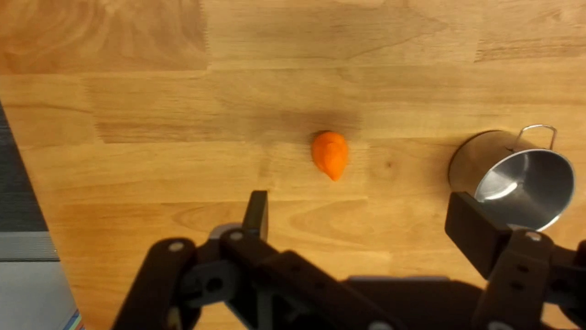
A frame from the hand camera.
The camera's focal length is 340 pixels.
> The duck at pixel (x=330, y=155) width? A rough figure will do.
4 centimeters, roughly.
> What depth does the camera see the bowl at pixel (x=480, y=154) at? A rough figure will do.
The camera is 33 centimeters from the bowl at pixel (x=480, y=154).
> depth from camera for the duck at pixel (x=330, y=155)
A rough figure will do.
34 centimeters, roughly.
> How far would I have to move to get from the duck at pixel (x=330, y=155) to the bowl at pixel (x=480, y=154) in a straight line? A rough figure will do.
I'd say 15 centimeters.
